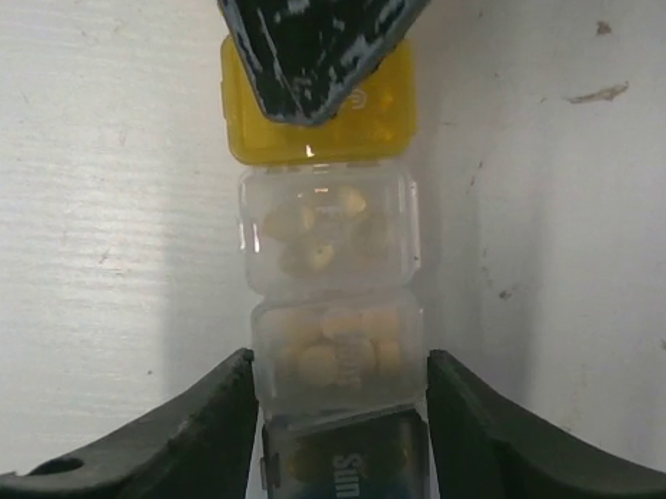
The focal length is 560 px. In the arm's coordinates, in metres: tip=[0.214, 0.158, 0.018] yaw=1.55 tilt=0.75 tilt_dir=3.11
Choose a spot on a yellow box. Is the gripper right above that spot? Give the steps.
Yellow box: at (373, 125)
Where the gripper would land: (343, 362)
Error right in the picture ≈ 0.007 m
Error up in the picture ≈ 0.058 m
Picture right, in the arm's axes = (cos(yaw), sin(yaw)) = (cos(1.55), sin(1.55)) = (0.021, 1.000)
Picture up, in the arm's axes = (-sin(yaw), cos(yaw)) = (-1.000, 0.021)
Move = error right × picture right + error up × picture up = 0.007 × (0.021, 1.000) + 0.058 × (-1.000, 0.021) = (-0.058, 0.008) m
New position = tip + move = (0.214, 0.158) + (-0.058, 0.008) = (0.156, 0.166) m
Distance to move = √((-0.058)² + 0.008²) = 0.059 m
Lined up (within 0.02 m)? 0.059 ≥ 0.02, so no
